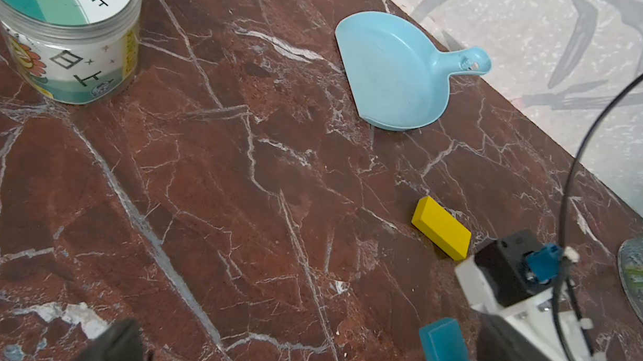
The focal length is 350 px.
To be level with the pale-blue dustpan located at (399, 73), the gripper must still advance 35.9 cm.
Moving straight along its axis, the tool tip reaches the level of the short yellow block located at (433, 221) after 21.7 cm.
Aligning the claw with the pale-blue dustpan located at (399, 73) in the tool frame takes 11.4 cm right and 4.5 cm down.
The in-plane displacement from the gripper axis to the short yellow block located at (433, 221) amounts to 12.7 cm right and 14.4 cm down.
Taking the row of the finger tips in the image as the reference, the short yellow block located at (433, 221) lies above it.
